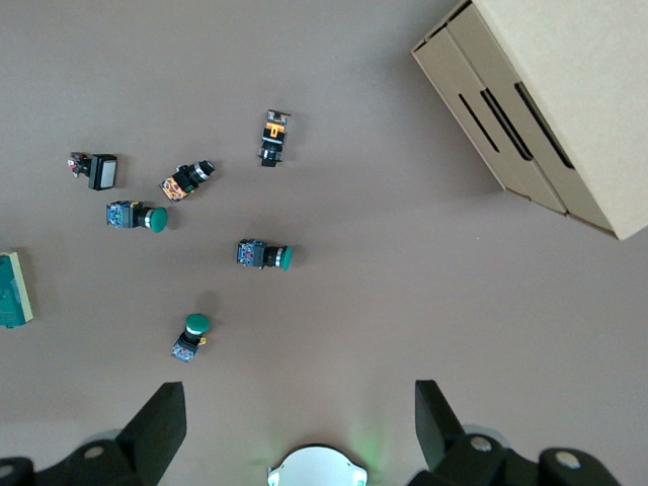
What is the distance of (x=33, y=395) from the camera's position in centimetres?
71.1

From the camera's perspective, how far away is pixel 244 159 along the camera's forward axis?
57.3 centimetres

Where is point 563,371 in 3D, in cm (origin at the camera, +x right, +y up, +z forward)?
(41.0, -21.9, 67.1)

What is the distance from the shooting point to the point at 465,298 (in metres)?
0.633

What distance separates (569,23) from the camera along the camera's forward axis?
0.289 m

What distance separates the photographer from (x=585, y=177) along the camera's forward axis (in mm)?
324

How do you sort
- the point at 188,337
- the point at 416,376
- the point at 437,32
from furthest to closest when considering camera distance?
the point at 416,376
the point at 188,337
the point at 437,32

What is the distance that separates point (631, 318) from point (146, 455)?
764 mm

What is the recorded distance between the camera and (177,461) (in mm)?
752

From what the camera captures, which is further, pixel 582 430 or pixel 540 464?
pixel 582 430

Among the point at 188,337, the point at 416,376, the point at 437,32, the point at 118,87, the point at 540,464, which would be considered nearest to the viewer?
the point at 540,464

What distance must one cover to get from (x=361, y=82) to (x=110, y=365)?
631 mm

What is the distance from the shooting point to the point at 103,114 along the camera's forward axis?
557mm

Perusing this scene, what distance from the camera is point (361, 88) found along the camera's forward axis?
1.771ft

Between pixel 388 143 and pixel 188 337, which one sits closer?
pixel 388 143

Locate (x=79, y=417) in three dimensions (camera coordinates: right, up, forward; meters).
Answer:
(-0.461, -0.323, 0.724)

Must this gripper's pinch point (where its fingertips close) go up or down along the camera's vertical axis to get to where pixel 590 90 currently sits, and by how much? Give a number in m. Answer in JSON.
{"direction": "up", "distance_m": 0.180}

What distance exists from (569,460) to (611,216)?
312 mm

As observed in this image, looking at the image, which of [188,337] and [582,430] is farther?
[582,430]

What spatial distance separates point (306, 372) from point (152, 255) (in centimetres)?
32.3

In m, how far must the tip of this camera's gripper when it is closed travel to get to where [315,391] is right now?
0.569

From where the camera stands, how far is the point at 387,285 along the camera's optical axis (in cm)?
63.0

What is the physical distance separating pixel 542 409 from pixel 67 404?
0.865 m

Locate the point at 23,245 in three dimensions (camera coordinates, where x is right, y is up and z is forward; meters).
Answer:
(-0.484, -0.001, 0.621)

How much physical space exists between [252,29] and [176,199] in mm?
257

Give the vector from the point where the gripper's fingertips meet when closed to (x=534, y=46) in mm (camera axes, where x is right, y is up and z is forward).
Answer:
(168, 210, 130)

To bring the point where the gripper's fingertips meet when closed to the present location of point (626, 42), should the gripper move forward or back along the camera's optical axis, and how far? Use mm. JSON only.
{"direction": "forward", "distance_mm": 128}
